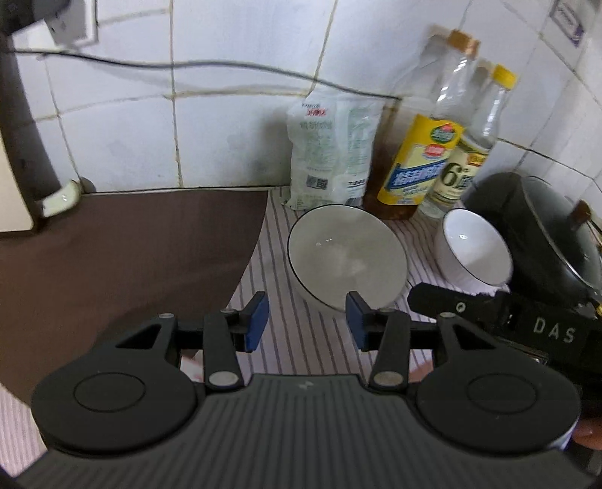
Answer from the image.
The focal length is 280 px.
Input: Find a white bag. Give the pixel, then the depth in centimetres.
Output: column 331, row 151, 30cm
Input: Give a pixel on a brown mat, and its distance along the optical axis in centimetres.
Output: column 113, row 256, 26cm
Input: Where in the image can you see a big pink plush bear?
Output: Not visible
